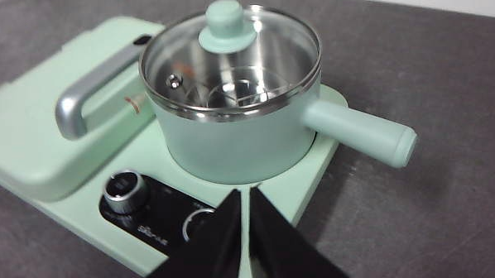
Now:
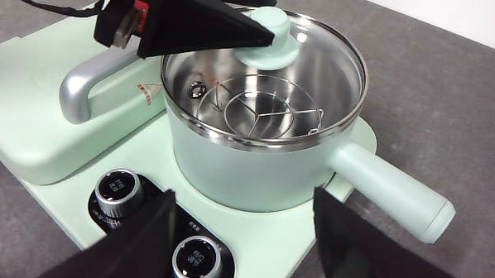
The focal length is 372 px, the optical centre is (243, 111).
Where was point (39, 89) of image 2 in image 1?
[36, 119]
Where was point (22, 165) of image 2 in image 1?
[33, 185]
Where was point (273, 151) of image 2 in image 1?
[251, 117]
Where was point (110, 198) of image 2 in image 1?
[118, 195]
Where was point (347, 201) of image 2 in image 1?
[331, 162]
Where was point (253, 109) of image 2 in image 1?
[233, 97]
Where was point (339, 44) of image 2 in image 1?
[289, 21]
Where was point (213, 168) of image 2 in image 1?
[203, 147]
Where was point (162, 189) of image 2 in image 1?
[164, 182]
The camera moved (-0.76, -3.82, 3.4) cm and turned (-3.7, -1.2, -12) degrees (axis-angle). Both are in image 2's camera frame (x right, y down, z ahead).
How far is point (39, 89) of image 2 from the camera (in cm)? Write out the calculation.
Same point in image 1: (36, 119)
Lens distortion: small
Without the rotation = (36, 119) rotated by (3.7, 1.2, 12) degrees = (50, 53)
Disparity in y = 53 - 89 = -36 px
Pixels from centre = 53 - 111 = -58 px
Depth = (focal length * move down - pixels from centre * move ahead) / disparity = (372 * (-3.82) - (-58) * 3.4) / (-36) = (-1421.04 - (-197.2)) / (-36) = -1223.84 / (-36) = 34.0 cm
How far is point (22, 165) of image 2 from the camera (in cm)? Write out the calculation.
Same point in image 1: (33, 185)
Lens distortion: small
Without the rotation = (33, 185) rotated by (3.7, 1.2, 12) degrees = (36, 116)
Disparity in y = 116 - 165 = -49 px
Pixels from centre = 116 - 111 = 5 px
Depth = (focal length * move down - pixels from centre * move ahead) / disparity = (372 * (-3.82) - 5 * 3.4) / (-49) = (-1421.04 - 17) / (-49) = -1438.04 / (-49) = 29.3 cm
